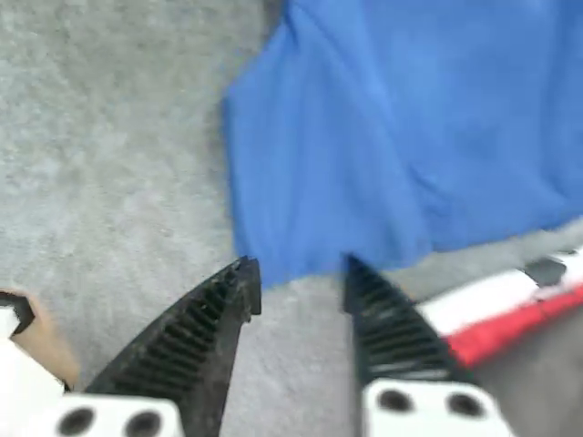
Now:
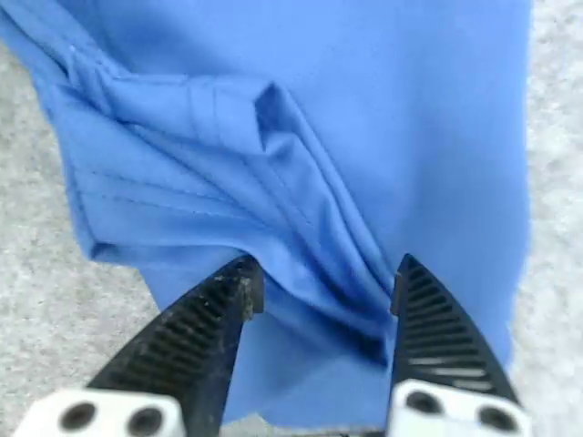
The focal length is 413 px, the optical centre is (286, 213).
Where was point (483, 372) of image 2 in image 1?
on the gripper
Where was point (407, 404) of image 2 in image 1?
on the gripper
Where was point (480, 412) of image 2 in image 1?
on the gripper
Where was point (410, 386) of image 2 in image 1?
on the gripper
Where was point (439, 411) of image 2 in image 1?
on the gripper
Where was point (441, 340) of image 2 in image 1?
on the gripper
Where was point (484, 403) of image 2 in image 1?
on the gripper
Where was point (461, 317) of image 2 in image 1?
on the gripper
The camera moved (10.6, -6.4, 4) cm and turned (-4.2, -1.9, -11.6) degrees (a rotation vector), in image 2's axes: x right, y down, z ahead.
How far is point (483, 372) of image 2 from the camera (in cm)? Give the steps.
Same point in image 1: it moves with the camera, so can't triangulate
Depth by eye ≈ 8.1 cm
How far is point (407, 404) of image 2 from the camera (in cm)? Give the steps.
Same point in image 1: it moves with the camera, so can't triangulate
Depth by eye ≈ 7.5 cm
